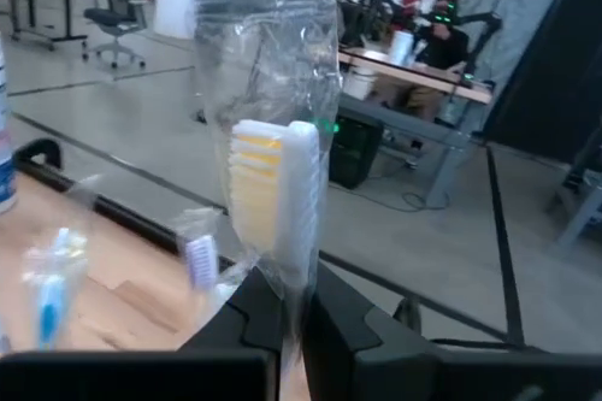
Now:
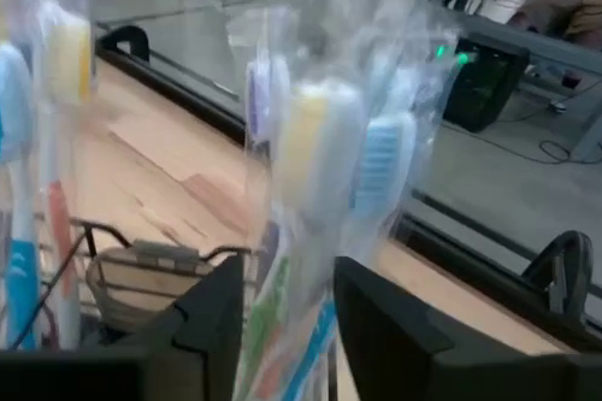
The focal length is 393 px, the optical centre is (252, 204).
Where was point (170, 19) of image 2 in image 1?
[58, 94]
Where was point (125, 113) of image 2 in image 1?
[48, 224]
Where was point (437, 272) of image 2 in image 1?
hidden
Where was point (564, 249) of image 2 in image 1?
[406, 311]
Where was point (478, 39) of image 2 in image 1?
[345, 113]
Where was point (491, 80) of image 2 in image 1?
[359, 145]
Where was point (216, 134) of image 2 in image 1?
[136, 238]
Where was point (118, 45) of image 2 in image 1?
[33, 158]
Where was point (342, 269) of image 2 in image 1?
on the gripper
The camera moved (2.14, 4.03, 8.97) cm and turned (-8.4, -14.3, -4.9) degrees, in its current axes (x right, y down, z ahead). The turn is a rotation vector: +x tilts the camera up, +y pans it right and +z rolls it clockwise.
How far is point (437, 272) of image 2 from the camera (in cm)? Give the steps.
In image 1: hidden, so can't triangulate
Depth ≈ 32.7 cm
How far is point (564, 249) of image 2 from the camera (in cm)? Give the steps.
In image 1: (406, 311)
Lens distortion: small
Corrected for the turn = (406, 311) rotated by (8.4, 14.3, 4.9) degrees = (517, 280)
Disparity in x = 517 − 564 = -47 px
Pixels from centre = 517 − 252 = 265 px
Depth = (focal length × move right − pixels from centre × move ahead) ÷ disparity = (393 × 2.14 − 265 × 8.97) ÷ (-47) = (841.02 − 2377.05) ÷ (-47) = -1536.03 ÷ (-47) = 32.7 cm
